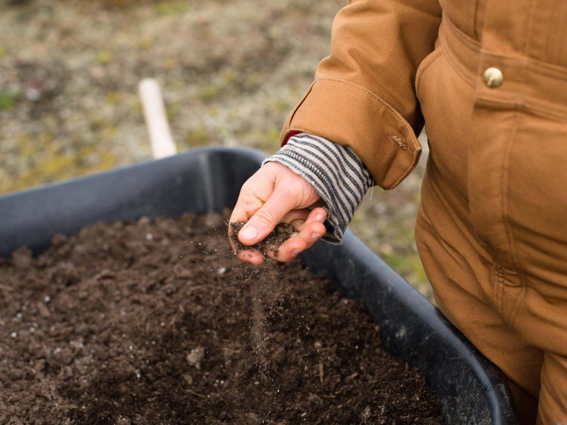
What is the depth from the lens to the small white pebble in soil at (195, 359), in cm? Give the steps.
Edge pixels: (202, 347), (195, 367)
Real size parallel to the image plane ≈ 5.1 cm
Size in pixels = sqrt((202 - 195)^2 + (367 - 347)^2) = 21 px
Focal length ≈ 520 px
Distance from the camera = focal length * real size / size in pixels = 520 * 5.1 / 21 = 126.3 cm
